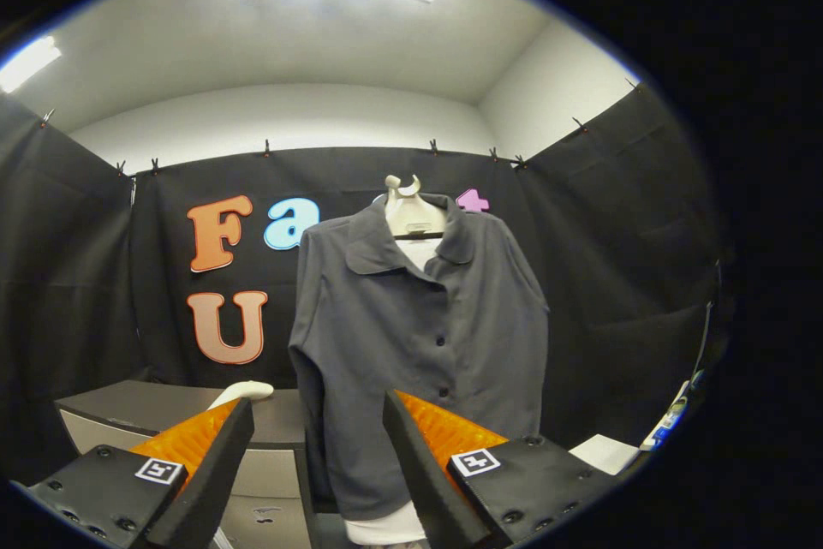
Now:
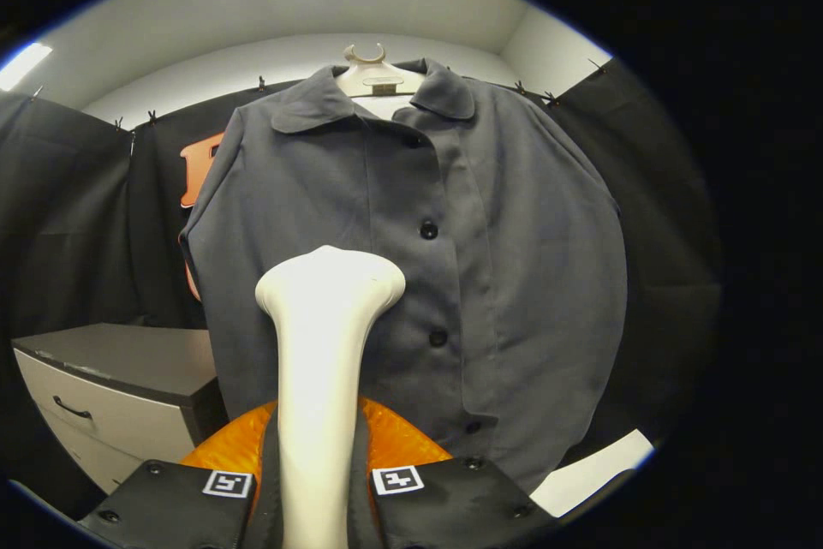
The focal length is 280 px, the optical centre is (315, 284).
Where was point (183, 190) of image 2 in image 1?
[192, 254]
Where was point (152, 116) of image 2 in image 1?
[155, 164]
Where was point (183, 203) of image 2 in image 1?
[194, 267]
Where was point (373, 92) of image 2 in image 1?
[410, 235]
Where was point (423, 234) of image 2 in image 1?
[437, 343]
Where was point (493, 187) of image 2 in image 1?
[474, 312]
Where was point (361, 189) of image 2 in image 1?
[406, 317]
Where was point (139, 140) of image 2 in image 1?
[140, 188]
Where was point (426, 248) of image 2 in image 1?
[439, 351]
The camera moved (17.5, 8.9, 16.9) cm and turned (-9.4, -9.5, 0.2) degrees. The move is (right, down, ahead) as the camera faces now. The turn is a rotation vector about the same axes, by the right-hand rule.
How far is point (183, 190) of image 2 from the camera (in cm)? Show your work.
Same point in image 1: (192, 254)
Lens distortion: too large to triangulate
Estimated depth ~ 99.5 cm
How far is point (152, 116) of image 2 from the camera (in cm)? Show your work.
Same point in image 1: (155, 164)
Lens distortion: too large to triangulate
Estimated depth ~ 101.2 cm
